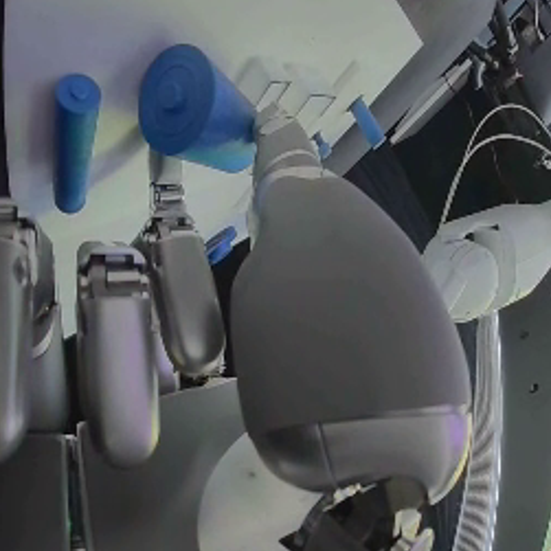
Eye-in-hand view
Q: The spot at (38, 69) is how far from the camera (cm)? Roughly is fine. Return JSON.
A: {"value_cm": 6}
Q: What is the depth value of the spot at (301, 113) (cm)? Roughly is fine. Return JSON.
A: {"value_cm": 16}
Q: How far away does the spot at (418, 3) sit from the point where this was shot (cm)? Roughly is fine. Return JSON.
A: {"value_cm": 20}
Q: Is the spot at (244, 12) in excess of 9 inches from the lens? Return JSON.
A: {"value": false}
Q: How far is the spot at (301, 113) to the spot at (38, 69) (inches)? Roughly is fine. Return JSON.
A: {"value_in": 5}
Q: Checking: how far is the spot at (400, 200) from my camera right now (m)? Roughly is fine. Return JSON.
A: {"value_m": 2.30}
